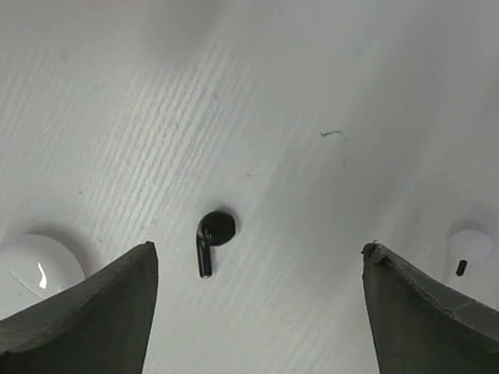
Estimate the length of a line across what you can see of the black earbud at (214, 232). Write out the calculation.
True size ≈ 2.8 cm
Endpoints: (198, 262), (227, 211)
Size in pixels = sqrt((227 - 198)^2 + (262 - 211)^2) = 59 px
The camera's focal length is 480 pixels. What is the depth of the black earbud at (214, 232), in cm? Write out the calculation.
Distance from the camera = focal length * true size / size in pixels = 480 * 2.8 / 59 = 22.8 cm
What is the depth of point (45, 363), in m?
0.073
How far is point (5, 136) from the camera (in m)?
0.225
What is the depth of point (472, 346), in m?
0.074
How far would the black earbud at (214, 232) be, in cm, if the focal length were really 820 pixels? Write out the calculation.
Distance from the camera = focal length * true size / size in pixels = 820 * 2.8 / 59 = 38.9 cm
